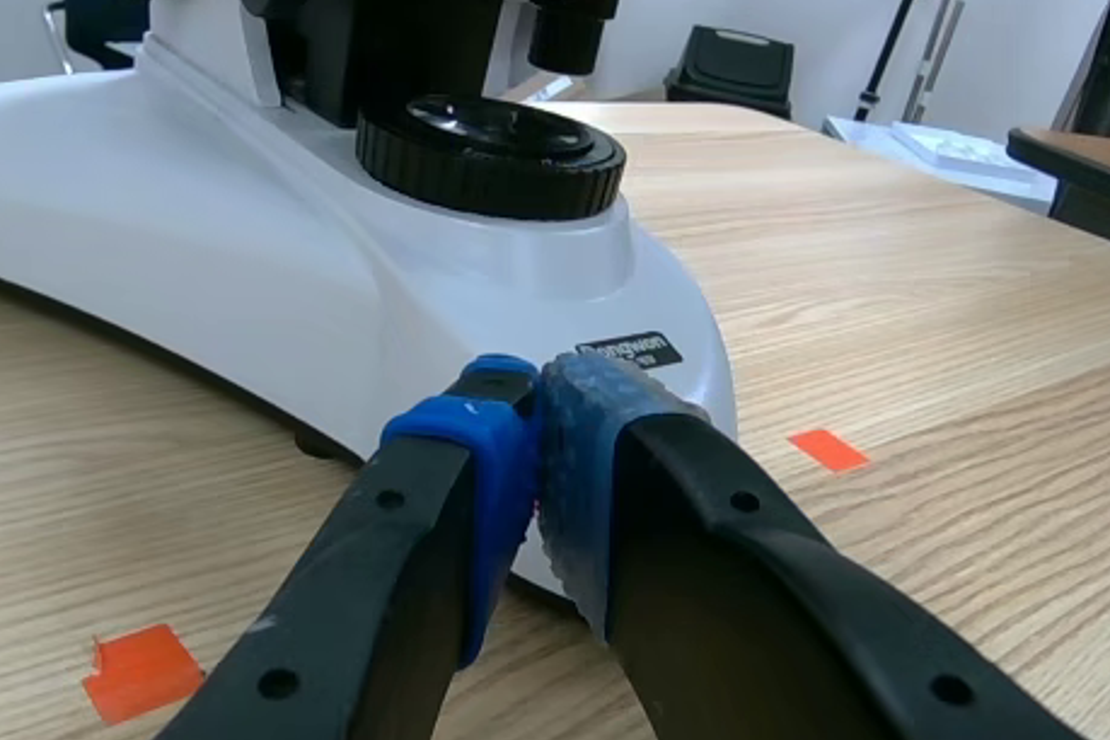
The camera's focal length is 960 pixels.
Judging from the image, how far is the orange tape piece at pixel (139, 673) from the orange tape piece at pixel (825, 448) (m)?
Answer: About 0.215 m.
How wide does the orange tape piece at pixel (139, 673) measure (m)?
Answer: About 0.019 m.
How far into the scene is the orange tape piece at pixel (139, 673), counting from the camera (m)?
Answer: About 0.177 m.
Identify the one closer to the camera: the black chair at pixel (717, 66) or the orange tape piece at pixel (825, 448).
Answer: The orange tape piece.
